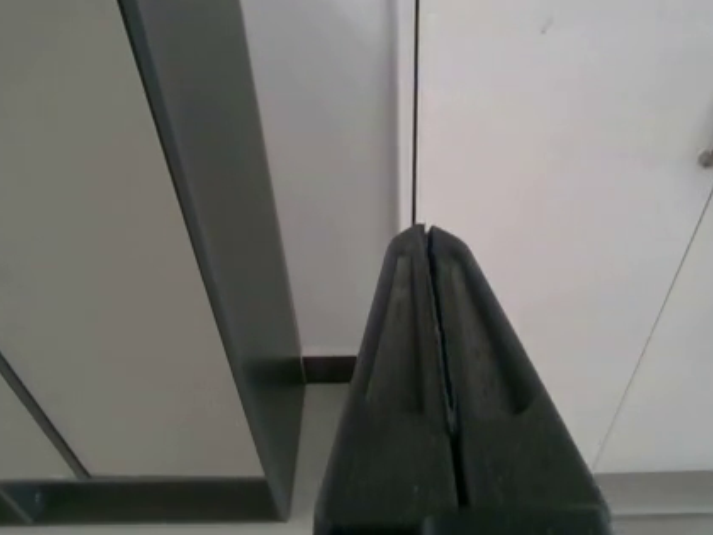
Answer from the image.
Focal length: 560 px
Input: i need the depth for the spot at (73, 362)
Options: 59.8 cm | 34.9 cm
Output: 59.8 cm
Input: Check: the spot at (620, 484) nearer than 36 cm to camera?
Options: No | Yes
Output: No
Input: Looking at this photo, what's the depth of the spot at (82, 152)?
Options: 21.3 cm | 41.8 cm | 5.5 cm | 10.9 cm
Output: 41.8 cm
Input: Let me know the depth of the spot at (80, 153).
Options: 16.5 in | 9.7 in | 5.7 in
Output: 16.5 in
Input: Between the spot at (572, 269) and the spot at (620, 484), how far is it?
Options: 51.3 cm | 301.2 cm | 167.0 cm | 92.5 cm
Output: 51.3 cm
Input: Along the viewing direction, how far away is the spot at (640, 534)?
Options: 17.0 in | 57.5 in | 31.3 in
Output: 31.3 in
